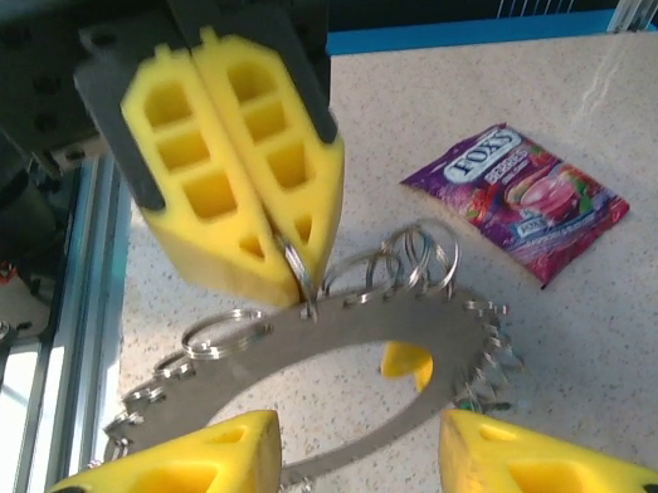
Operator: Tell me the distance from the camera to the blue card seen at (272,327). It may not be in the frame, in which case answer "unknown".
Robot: unknown
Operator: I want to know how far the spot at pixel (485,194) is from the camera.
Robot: 43.1cm
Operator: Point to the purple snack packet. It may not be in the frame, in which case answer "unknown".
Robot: (515,198)
